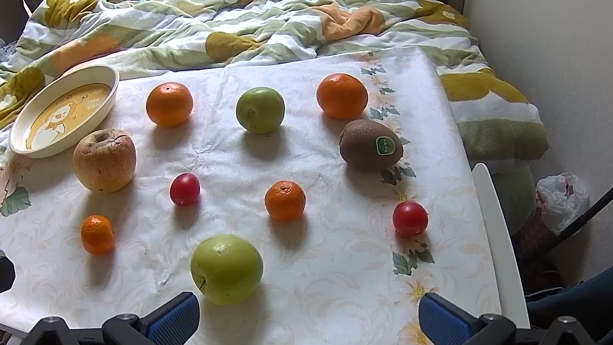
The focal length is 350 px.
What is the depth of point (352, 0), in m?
1.011
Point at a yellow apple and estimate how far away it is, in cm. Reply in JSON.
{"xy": [105, 160], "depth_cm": 28.7}
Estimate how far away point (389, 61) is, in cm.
45.2
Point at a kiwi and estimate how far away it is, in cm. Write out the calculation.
Location: (370, 144)
Endpoints: (339, 145), (402, 145)
Span in the image = 402 - 339 = 63 px
Real span ≈ 6.1 cm
Distance from the camera = focal length · real span / span in the image = 350 · 6.1 / 63 = 33.9 cm
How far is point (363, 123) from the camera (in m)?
0.321
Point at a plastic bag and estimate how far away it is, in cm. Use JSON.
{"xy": [560, 200], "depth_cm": 62.4}
